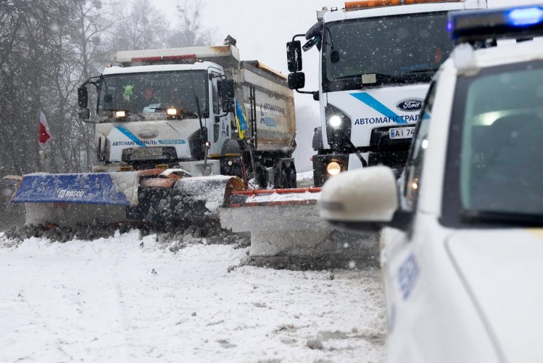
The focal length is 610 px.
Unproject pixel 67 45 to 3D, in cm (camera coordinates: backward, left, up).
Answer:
(-2770, 926, 618)

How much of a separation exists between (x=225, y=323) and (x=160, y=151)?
6.11m

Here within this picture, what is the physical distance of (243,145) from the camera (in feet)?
38.5

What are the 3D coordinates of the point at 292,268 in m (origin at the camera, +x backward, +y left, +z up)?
(-6.79, -0.23, -0.96)

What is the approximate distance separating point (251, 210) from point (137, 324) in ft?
7.46

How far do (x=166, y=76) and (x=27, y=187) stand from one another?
3044 millimetres

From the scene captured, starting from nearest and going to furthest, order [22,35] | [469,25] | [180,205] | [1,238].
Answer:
[469,25] → [180,205] → [1,238] → [22,35]

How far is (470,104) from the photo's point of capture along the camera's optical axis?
193cm

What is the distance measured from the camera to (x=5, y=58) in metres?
18.4

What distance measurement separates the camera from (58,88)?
23.9m

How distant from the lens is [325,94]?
7.57 meters

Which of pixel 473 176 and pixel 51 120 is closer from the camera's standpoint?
pixel 473 176

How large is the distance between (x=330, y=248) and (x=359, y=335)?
262 cm

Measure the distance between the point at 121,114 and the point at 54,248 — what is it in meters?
2.84

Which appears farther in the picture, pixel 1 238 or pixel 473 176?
pixel 1 238

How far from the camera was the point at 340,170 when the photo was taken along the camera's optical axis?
741 centimetres

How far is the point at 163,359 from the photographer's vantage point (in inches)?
156

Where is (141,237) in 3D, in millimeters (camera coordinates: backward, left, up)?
(-8778, 1859, -804)

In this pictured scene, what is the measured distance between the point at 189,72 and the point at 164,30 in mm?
42509

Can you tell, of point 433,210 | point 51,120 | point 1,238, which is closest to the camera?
point 433,210

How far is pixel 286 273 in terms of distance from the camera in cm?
660

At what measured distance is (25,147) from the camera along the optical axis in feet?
63.4

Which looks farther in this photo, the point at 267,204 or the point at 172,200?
the point at 172,200
